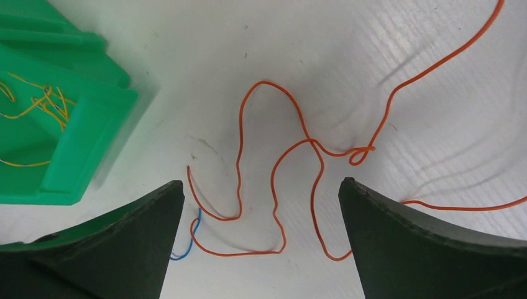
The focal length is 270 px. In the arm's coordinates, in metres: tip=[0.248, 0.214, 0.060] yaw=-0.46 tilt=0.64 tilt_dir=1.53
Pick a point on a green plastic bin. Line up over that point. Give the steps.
Green plastic bin: pixel (51, 184)
Going straight down, the gripper lands at: (276, 156)
Error right in the picture ≈ -0.162 m
Error up in the picture ≈ -0.021 m
Picture right, in the arm's axes = (cos(yaw), sin(yaw)) = (cos(-0.46), sin(-0.46)) = (0.896, -0.444)
Picture up, in the arm's axes = (-sin(yaw), cos(yaw)) = (0.444, 0.896)
Move = error right × picture right + error up × picture up = -0.162 × (0.896, -0.444) + (-0.021) × (0.444, 0.896) = (-0.154, 0.053) m
Target = tip + move = (0.248, 0.214) + (-0.154, 0.053) = (0.094, 0.267) m
Length of the move = √((-0.154)² + 0.053²) = 0.163 m
Already lined up (within 0.02 m)? 0.163 ≥ 0.02, so no
